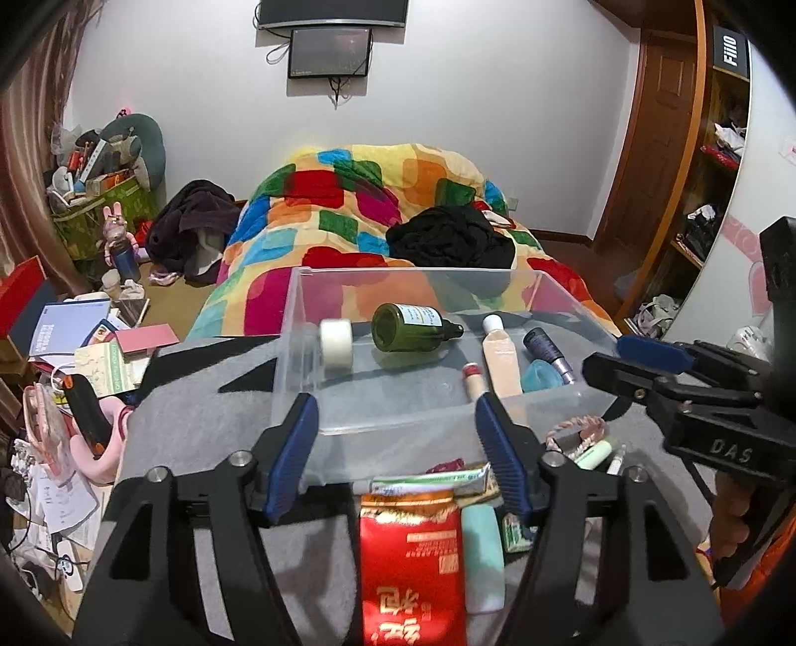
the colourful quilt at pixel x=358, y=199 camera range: 75.8 centimeters
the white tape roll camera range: 23.2 centimeters
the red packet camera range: 12.0 centimeters
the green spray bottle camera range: 25.0 centimeters
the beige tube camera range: 26.7 centimeters
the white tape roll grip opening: 2.6 centimeters
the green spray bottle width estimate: 4.1 centimeters
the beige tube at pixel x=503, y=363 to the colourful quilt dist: 64.0 centimeters
